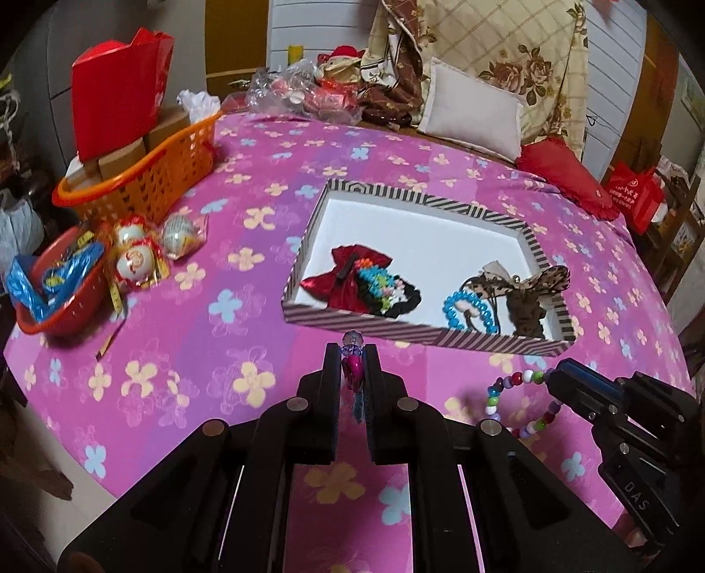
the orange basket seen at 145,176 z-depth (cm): 26.7
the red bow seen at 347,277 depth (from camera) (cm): 27.8
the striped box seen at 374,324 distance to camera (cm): 23.8
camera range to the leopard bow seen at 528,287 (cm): 29.0
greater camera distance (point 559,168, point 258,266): point 559,168
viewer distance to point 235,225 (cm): 34.0
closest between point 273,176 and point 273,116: point 273,176
